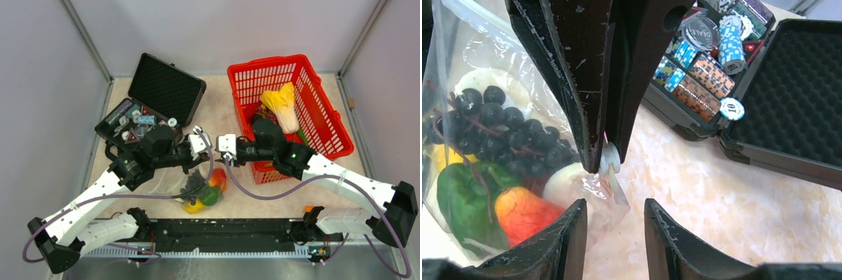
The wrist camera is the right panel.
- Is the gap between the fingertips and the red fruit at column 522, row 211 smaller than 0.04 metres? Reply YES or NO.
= NO
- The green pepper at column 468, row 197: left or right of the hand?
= left
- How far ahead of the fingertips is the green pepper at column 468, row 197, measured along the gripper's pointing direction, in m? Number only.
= 0.049
